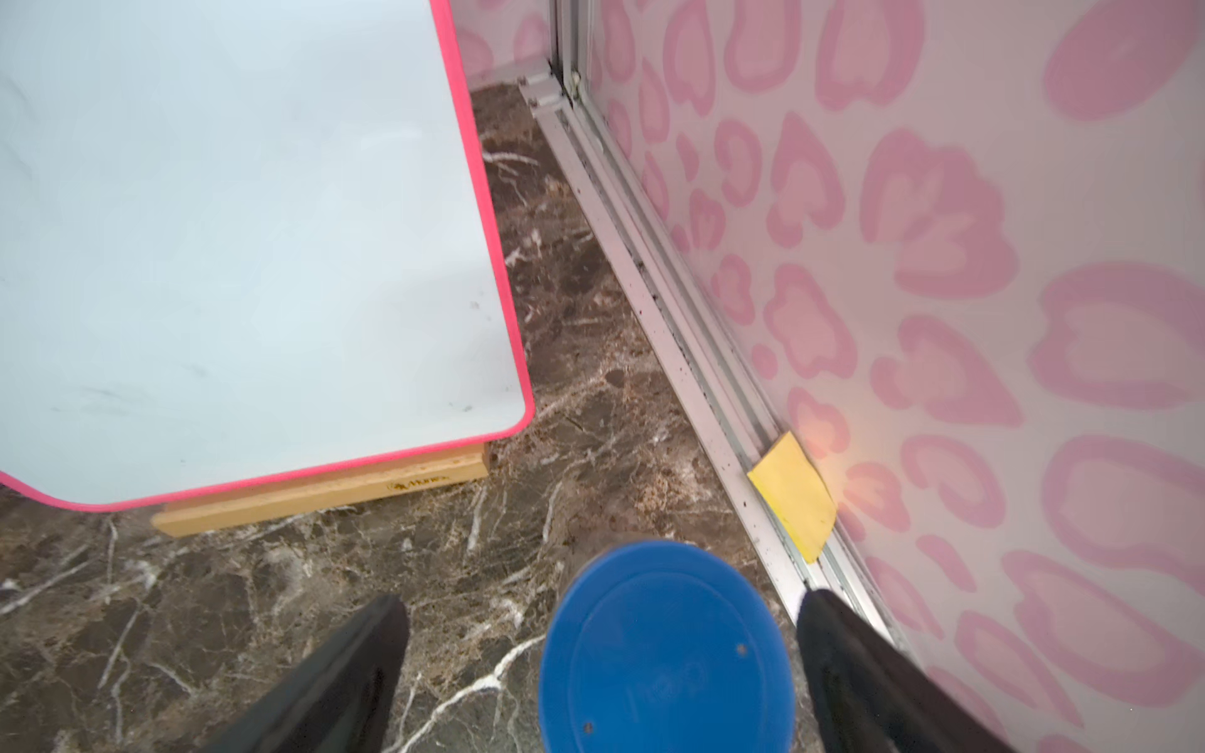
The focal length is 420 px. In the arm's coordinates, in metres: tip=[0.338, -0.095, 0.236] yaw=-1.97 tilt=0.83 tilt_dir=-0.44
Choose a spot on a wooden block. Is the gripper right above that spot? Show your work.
Wooden block: pixel (449, 466)
Going straight down, the gripper lands at: (585, 571)
Offset right in the image ≈ -0.086 m
Offset up in the image ≈ 0.058 m
Image right, in the arm's axes = (cos(yaw), sin(yaw)) = (cos(-1.97), sin(-1.97)) = (-0.389, -0.921)
Image up, in the arm's axes = (-sin(yaw), cos(yaw)) = (0.921, -0.389)
Move = offset right × image right + offset up × image up = -0.086 × (-0.389, -0.921) + 0.058 × (0.921, -0.389) = (0.087, 0.057) m
Target = tip + move = (0.338, -0.095) + (0.087, 0.057) = (0.425, -0.038) m
Length of the move = √(0.087² + 0.057²) = 0.104 m
Lined up (within 0.02 m)? 0.104 ≥ 0.02, so no
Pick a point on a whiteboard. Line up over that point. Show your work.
Whiteboard: pixel (257, 309)
Going straight down, the gripper lands at: (585, 571)
Offset right in the image ≈ -0.148 m
Offset up in the image ≈ 0.104 m
Image right, in the arm's axes = (cos(yaw), sin(yaw)) = (cos(-1.97), sin(-1.97)) = (-0.389, -0.921)
Image up, in the arm's axes = (-sin(yaw), cos(yaw)) = (0.921, -0.389)
Move = offset right × image right + offset up × image up = -0.148 × (-0.389, -0.921) + 0.104 × (0.921, -0.389) = (0.153, 0.096) m
Target = tip + move = (0.338, -0.095) + (0.153, 0.096) = (0.491, 0.001) m
Length of the move = √(0.153² + 0.096²) = 0.181 m
Lined up before moving (within 0.02 m)? 0.181 ≥ 0.02, so no
